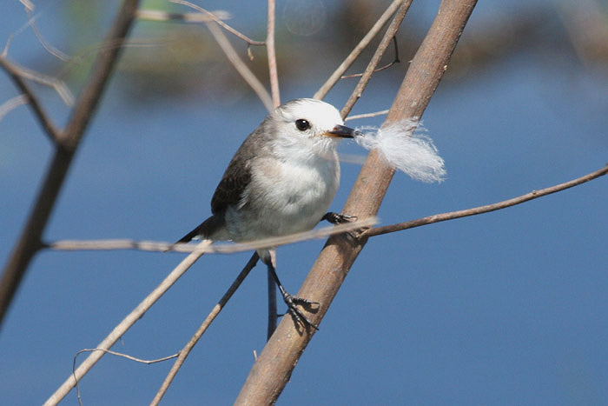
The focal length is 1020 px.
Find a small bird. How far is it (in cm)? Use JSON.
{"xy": [280, 183], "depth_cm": 41.0}
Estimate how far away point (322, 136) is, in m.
0.400
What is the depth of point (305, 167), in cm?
40.7
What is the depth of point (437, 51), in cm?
33.9
